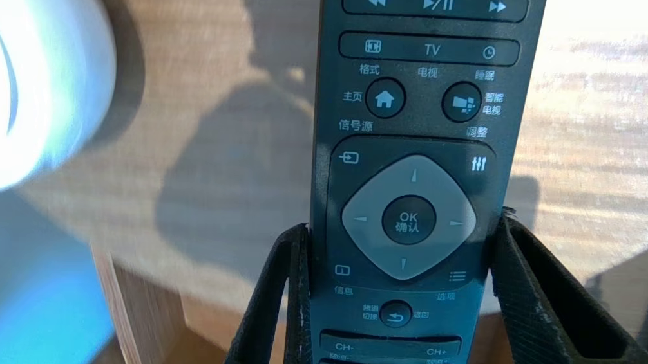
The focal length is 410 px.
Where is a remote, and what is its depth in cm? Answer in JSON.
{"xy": [426, 51], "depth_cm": 9.0}
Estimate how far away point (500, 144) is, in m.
0.096
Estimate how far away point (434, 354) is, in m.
0.114
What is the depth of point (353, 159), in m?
0.098
